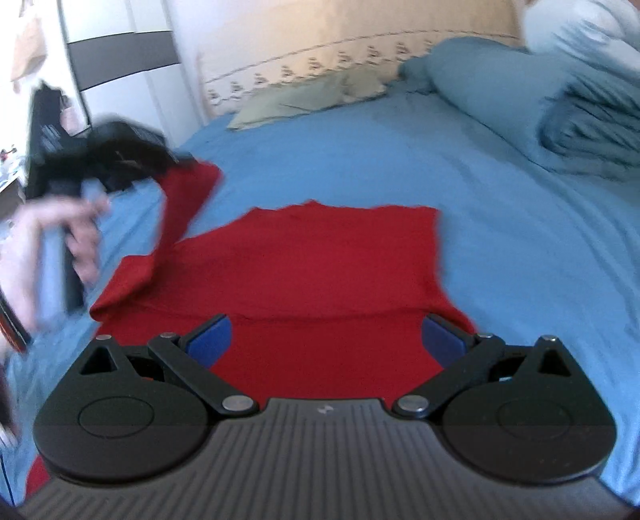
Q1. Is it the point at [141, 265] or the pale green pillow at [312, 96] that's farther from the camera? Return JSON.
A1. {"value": "pale green pillow at [312, 96]"}

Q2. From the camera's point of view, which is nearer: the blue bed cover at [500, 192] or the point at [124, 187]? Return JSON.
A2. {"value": "point at [124, 187]"}

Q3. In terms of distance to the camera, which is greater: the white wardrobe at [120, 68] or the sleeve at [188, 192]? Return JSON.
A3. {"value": "white wardrobe"}

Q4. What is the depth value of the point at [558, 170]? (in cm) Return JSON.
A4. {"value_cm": 37.2}

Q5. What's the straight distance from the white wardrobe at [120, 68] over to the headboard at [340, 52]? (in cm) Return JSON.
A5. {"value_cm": 113.4}

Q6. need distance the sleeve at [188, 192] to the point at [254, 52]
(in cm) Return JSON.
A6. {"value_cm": 155.8}

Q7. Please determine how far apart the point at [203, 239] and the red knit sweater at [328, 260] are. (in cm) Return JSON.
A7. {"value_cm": 24.2}

